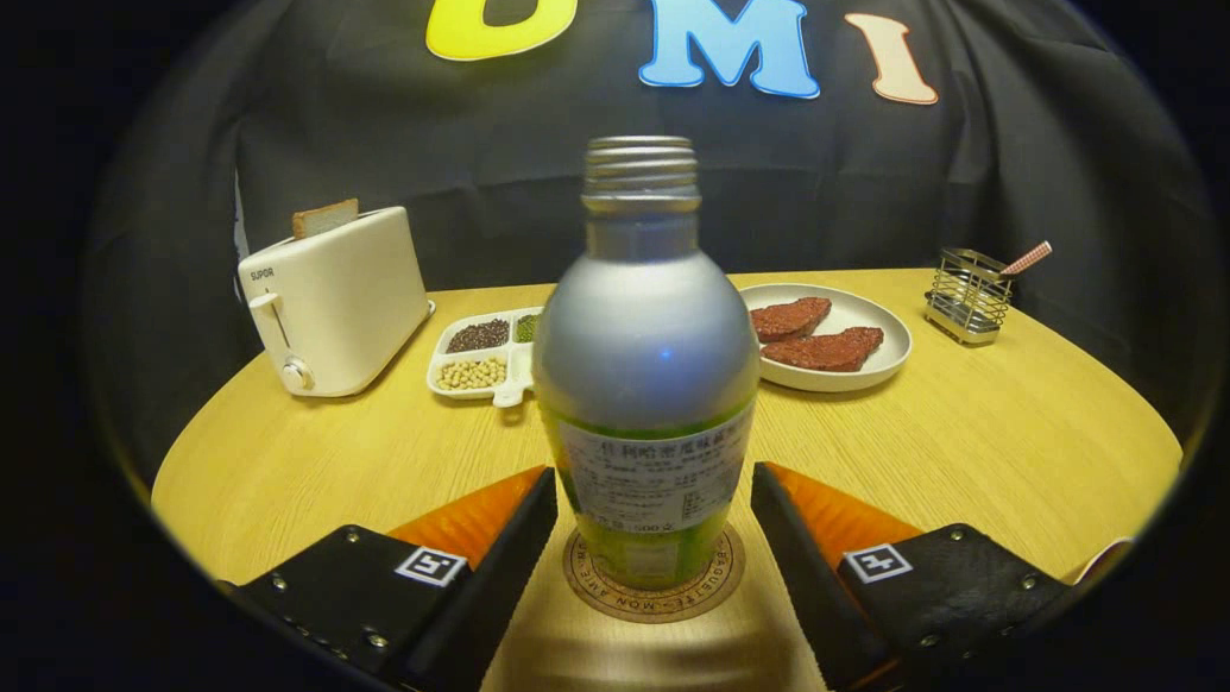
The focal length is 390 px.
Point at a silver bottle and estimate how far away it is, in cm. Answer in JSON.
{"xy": [645, 354], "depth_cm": 7.6}
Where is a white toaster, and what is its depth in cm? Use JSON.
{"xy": [335, 300], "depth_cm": 24.1}
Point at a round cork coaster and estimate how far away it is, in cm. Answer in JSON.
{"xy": [657, 602], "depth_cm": 12.5}
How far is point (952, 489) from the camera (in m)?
0.166
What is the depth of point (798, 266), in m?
0.694
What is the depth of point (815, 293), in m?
0.404
